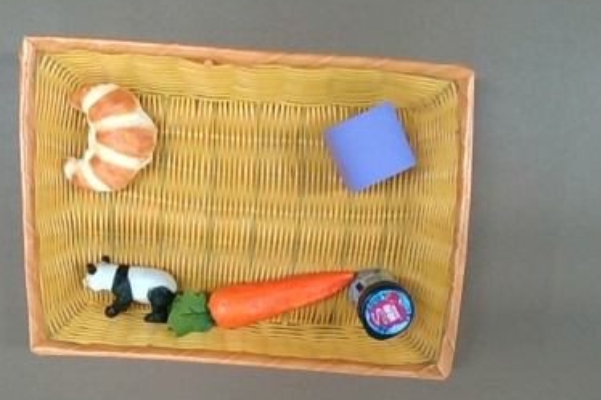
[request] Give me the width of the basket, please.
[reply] Something like 0.282 metres.
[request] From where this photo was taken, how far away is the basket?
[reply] The depth is 0.617 metres.
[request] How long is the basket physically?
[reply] Roughly 0.399 metres.
